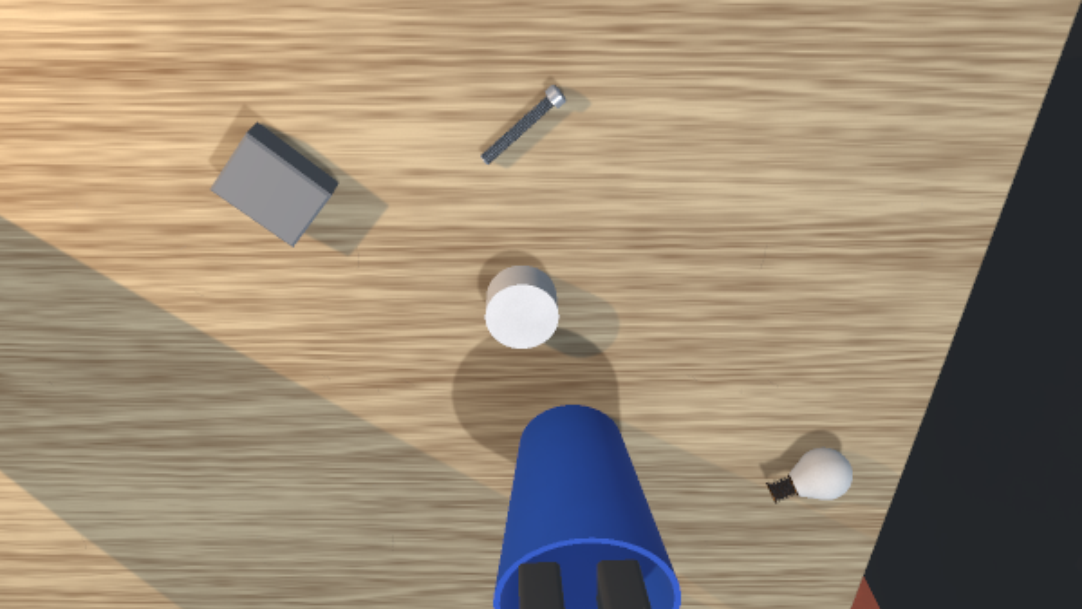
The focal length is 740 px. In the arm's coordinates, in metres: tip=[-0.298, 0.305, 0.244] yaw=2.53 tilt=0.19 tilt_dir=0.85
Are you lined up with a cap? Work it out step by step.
Cap: at (521, 308)
Where the gripper would land: (543, 207)
Offset right in the picture ≈ -0.012 m
Offset up in the picture ≈ -0.042 m
Picture right, in the arm's axes = (cos(yaw), sin(yaw)) = (cos(2.53), sin(2.53)) = (-0.819, 0.574)
Picture up, in the arm's axes = (-sin(yaw), cos(yaw)) = (-0.574, -0.819)
Move = offset right × picture right + offset up × picture up = -0.012 × (-0.819, 0.574) + (-0.042) × (-0.574, -0.819) = (0.034, 0.028) m
New position = tip + move = (-0.298, 0.305) + (0.034, 0.028) = (-0.264, 0.333) m
Distance to move = √(0.034² + 0.028²) = 0.044 m
Lined up (within 0.02 m)? 0.044 ≥ 0.02, so no
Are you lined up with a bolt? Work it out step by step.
Bolt: at (524, 123)
Where the gripper would land: (543, 207)
Offset right in the picture ≈ -0.008 m
Offset up in the picture ≈ 0.041 m
Picture right, in the arm's axes = (cos(yaw), sin(yaw)) = (cos(2.53), sin(2.53)) = (-0.819, 0.574)
Picture up, in the arm's axes = (-sin(yaw), cos(yaw)) = (-0.574, -0.819)
Move = offset right × picture right + offset up × picture up = -0.008 × (-0.819, 0.574) + 0.041 × (-0.574, -0.819) = (-0.017, -0.038) m
New position = tip + move = (-0.298, 0.305) + (-0.017, -0.038) = (-0.315, 0.267) m
Distance to move = √((-0.017)² + (-0.038)²) = 0.042 m
Lined up (within 0.02 m)? 0.042 ≥ 0.02, so no
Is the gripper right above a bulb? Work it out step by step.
Bulb: at (815, 476)
Where the gripper would land: (543, 207)
Offset right in the picture ≈ 0.151 m
Offset up in the picture ≈ -0.152 m
Picture right, in the arm's axes = (cos(yaw), sin(yaw)) = (cos(2.53), sin(2.53)) = (-0.819, 0.574)
Picture up, in the arm's axes = (-sin(yaw), cos(yaw)) = (-0.574, -0.819)
Move = offset right × picture right + offset up × picture up = 0.151 × (-0.819, 0.574) + (-0.152) × (-0.574, -0.819) = (-0.036, 0.211) m
New position = tip + move = (-0.298, 0.305) + (-0.036, 0.211) = (-0.334, 0.516) m
Distance to move = √((-0.036)² + 0.211²) = 0.214 m
Lined up (within 0.02 m)? 0.214 ≥ 0.02, so no
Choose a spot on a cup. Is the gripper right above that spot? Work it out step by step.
Cup: at (580, 505)
Where the gripper would land: (543, 207)
Offset right in the picture ≈ 0.014 m
Offset up in the picture ≈ -0.106 m
Picture right, in the arm's axes = (cos(yaw), sin(yaw)) = (cos(2.53), sin(2.53)) = (-0.819, 0.574)
Picture up, in the arm's axes = (-sin(yaw), cos(yaw)) = (-0.574, -0.819)
Move = offset right × picture right + offset up × picture up = 0.014 × (-0.819, 0.574) + (-0.106) × (-0.574, -0.819) = (0.049, 0.095) m
New position = tip + move = (-0.298, 0.305) + (0.049, 0.095) = (-0.249, 0.400) m
Distance to move = √(0.049² + 0.095²) = 0.107 m
Lined up (within 0.02 m)? 0.107 ≥ 0.02, so no
